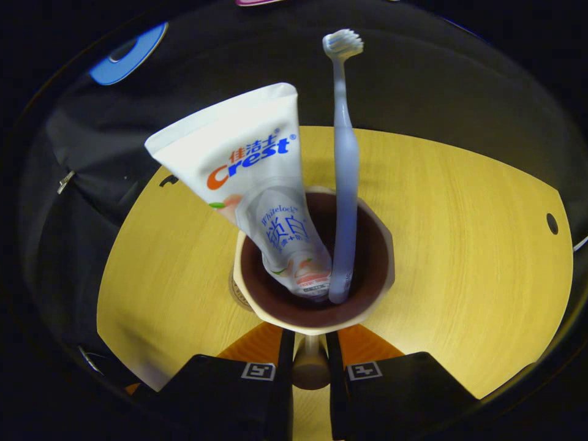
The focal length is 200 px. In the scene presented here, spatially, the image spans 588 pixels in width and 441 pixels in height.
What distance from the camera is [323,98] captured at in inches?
11.17

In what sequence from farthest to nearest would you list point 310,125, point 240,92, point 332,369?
1. point 310,125
2. point 240,92
3. point 332,369

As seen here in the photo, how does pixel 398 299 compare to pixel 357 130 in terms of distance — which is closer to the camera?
pixel 398 299

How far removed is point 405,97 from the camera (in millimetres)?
212

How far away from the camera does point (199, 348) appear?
0.650 ft

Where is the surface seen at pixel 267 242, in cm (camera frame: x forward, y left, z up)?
(8.0, 1.1, -1.0)

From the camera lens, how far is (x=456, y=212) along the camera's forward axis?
0.21 m

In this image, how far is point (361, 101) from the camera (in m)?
0.26

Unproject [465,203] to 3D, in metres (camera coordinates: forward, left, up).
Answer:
(0.216, -0.260, 0.033)

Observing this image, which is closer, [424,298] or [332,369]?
[332,369]

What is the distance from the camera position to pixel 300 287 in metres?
0.10

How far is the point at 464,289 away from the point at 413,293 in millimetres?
75

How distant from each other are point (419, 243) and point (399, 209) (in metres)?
0.06

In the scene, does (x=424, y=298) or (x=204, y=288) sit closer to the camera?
(x=424, y=298)

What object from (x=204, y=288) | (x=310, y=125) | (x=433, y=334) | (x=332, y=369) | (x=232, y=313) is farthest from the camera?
(x=310, y=125)

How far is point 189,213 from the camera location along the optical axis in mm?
335

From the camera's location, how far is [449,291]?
0.548 feet

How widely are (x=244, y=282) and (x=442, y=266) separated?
0.755 ft

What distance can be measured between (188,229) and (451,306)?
41.5 cm

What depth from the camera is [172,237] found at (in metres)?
0.31

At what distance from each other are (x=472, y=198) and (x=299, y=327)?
32.6cm

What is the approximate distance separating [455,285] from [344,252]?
0.641ft

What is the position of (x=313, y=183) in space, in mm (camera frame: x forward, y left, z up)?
(304, -30, 66)
